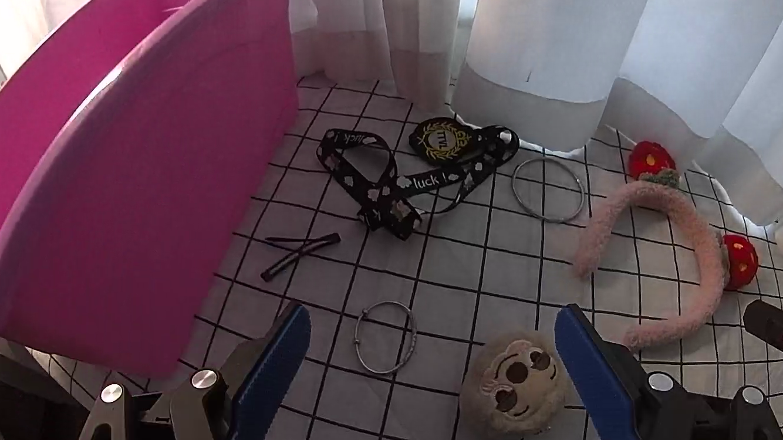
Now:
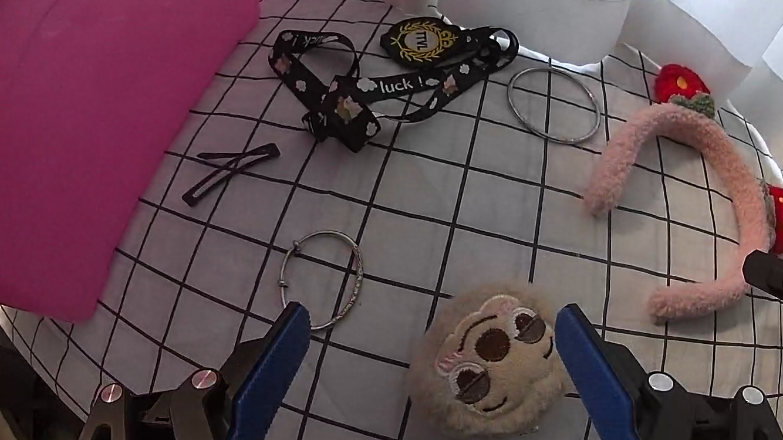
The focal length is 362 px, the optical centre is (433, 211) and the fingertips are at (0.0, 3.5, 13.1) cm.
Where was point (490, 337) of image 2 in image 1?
[515, 367]
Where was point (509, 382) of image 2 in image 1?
[529, 396]
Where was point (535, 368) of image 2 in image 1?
[545, 386]
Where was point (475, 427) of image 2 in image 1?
[509, 426]
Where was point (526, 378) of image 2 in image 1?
[540, 392]
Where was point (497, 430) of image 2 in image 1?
[524, 427]
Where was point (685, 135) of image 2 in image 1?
[653, 203]
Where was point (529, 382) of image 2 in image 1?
[543, 395]
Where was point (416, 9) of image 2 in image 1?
[434, 108]
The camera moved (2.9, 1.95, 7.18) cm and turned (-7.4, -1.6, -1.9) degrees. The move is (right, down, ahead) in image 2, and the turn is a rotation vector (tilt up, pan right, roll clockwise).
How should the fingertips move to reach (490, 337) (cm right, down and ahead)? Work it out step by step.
Match in image 1: (515, 367)
Lens distortion: too large to triangulate
Depth ≈ 13.5 cm
Right of the camera ≈ 2.2 cm
Down from the camera ≈ 5.0 cm
From the fingertips = (right, down, depth) - fingertips = (2.2, 5.0, 13.5) - (0.0, 3.5, 13.1) = (2.2, 1.5, 0.4) cm
Would the fingertips close on that exact spot? maybe
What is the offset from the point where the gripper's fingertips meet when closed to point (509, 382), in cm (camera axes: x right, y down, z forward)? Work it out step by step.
Match in image 1: (529, 396)
Lens distortion: too large to triangulate
Depth ≈ 12.5 cm
Right of the camera ≈ 2.9 cm
Down from the camera ≈ 6.5 cm
From the fingertips = (right, down, depth) - fingertips = (2.9, 6.5, 12.5) - (0.0, 3.5, 13.1) = (2.9, 3.0, -0.6) cm
Would the fingertips close on that exact spot? no
